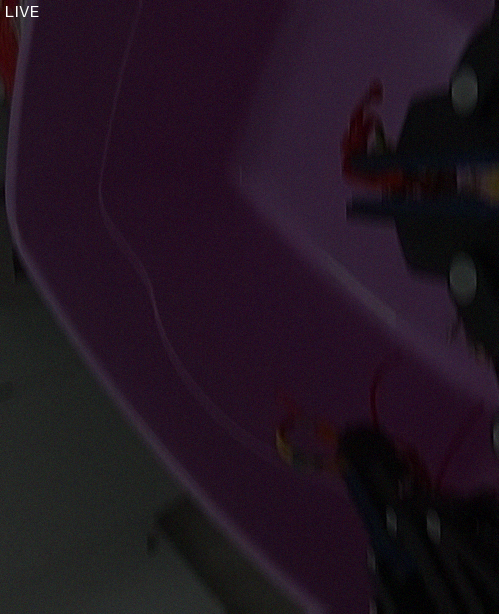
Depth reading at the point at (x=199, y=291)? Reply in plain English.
The estimated depth of the point at (x=199, y=291) from the camera is 32.6 centimetres.

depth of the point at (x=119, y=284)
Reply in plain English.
The distance between the camera and the point at (x=119, y=284) comes out to 31.0 centimetres.

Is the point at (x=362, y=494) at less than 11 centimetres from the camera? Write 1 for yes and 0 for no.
0

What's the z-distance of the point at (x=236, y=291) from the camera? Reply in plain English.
The point at (x=236, y=291) sits 33.7 centimetres from the camera.

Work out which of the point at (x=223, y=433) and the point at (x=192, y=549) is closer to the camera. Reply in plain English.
When the point at (x=223, y=433) and the point at (x=192, y=549) are compared by distance to the camera, the closer is the point at (x=223, y=433).

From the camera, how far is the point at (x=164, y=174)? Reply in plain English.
The photo places the point at (x=164, y=174) at a depth of 35.8 centimetres.

